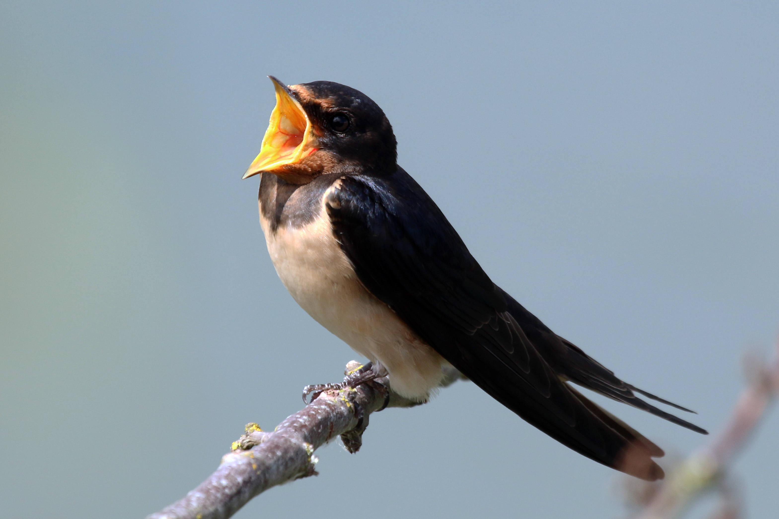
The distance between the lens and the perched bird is 0.300m.
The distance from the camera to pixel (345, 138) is 0.299m.
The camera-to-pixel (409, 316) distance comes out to 0.299m.
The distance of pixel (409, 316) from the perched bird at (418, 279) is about 0.010m.
